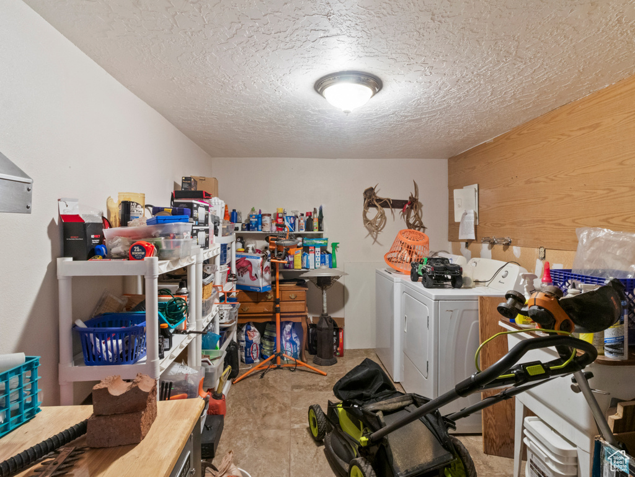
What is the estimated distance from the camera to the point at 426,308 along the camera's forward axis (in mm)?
2445

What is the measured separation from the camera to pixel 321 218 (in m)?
3.86

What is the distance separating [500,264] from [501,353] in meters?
0.95

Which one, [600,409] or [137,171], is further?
[137,171]

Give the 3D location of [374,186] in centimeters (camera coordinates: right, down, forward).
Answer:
(67, -61, 397)

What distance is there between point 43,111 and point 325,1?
3.76 ft

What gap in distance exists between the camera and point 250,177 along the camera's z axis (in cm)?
389

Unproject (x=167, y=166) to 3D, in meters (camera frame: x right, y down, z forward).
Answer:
(-1.14, -0.55, 2.54)

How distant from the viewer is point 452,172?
3.85 meters

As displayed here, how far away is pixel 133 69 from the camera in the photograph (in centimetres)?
169

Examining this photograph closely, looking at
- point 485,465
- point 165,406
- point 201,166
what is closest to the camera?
point 165,406

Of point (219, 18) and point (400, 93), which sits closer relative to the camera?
point (219, 18)

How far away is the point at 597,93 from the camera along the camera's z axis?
6.41 ft

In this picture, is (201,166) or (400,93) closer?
(400,93)

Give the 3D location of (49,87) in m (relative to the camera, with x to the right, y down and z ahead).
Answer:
(-1.06, -0.59, 1.32)

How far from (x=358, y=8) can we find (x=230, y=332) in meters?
2.76

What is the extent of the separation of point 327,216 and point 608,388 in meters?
2.97

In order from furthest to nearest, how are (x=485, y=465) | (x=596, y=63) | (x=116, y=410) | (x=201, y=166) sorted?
(x=201, y=166) → (x=485, y=465) → (x=596, y=63) → (x=116, y=410)

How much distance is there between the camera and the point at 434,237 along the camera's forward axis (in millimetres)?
4023

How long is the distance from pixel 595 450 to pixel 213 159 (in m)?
3.84

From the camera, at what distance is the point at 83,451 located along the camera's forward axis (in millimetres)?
858

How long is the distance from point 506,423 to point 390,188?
2591mm

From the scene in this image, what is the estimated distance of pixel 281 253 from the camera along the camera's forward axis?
3621 millimetres
